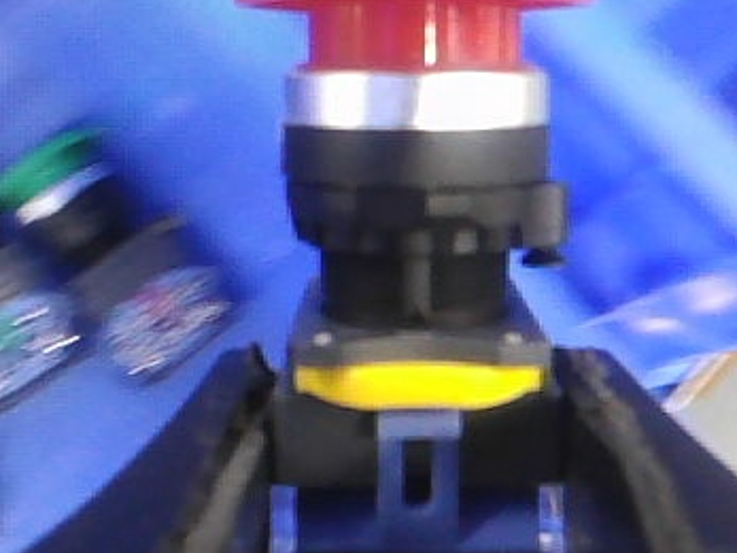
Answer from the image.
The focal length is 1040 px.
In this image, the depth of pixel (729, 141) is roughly 0.210 m.
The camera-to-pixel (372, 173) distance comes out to 0.098 m.
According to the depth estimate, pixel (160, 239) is 0.310 m from the camera.
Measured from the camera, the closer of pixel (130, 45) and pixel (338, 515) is pixel (338, 515).
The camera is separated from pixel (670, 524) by 0.078 m.
